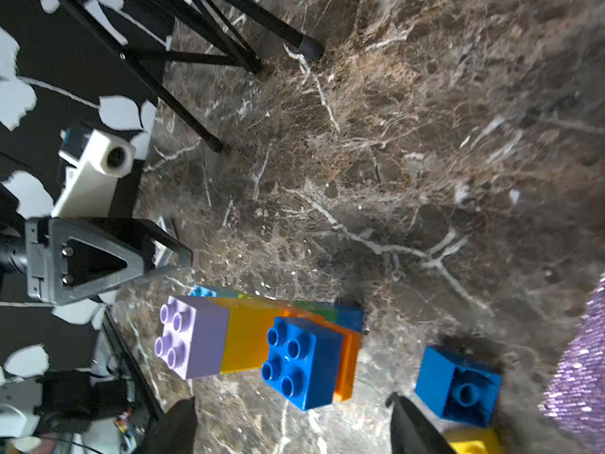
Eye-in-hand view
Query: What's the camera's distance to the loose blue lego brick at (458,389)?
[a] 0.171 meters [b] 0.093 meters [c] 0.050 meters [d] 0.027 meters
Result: [a] 0.171 meters
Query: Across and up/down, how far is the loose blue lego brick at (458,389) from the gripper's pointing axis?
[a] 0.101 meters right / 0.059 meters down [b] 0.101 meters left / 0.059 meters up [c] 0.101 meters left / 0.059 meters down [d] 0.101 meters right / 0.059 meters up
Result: [a] 0.101 meters right / 0.059 meters down
